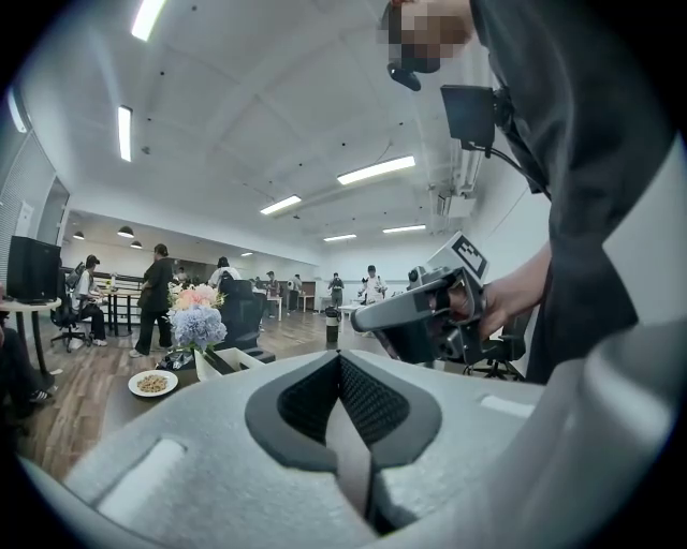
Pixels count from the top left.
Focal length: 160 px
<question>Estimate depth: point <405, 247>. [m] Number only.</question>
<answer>5.45</answer>
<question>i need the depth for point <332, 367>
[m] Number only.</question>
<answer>0.10</answer>
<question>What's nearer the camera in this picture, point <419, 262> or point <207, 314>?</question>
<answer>point <207, 314></answer>
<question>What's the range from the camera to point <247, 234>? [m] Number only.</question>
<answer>4.35</answer>
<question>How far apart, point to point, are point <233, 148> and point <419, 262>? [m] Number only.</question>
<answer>6.00</answer>
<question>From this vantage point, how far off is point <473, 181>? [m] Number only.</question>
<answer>2.09</answer>
